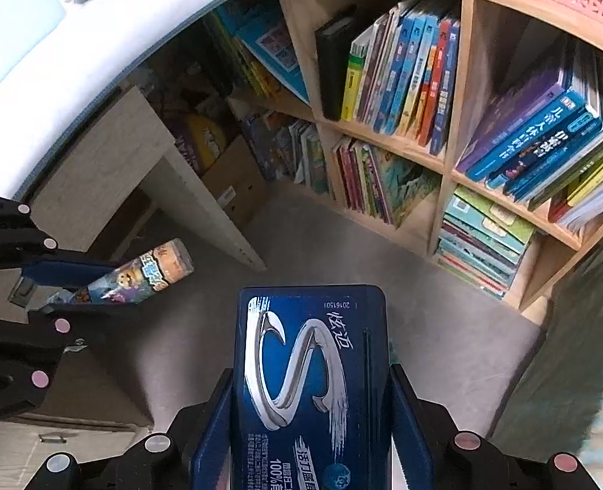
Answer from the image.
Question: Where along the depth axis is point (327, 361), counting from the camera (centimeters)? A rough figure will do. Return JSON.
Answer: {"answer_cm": 10}

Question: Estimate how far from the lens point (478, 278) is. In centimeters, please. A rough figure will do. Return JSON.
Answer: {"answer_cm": 81}

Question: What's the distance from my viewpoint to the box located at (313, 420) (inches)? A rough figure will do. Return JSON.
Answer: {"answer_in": 4}

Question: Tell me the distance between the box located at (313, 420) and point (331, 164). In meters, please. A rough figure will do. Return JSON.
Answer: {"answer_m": 0.80}

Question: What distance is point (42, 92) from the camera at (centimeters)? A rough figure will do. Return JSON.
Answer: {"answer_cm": 30}

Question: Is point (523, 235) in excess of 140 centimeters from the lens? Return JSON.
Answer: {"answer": false}

